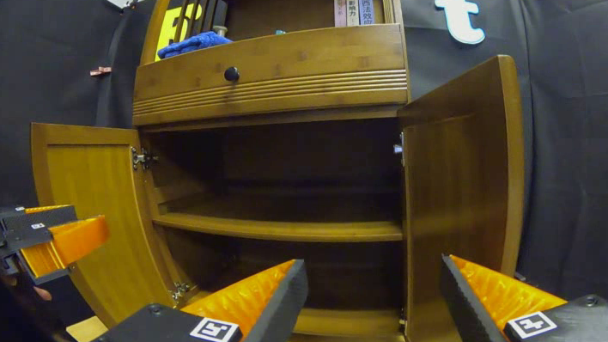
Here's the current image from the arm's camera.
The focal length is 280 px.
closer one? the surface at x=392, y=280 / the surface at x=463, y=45 The surface at x=392, y=280
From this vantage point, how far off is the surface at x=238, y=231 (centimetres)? 50.7 cm
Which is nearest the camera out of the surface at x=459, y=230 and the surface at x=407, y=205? The surface at x=459, y=230
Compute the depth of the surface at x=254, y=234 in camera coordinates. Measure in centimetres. 49.4 cm
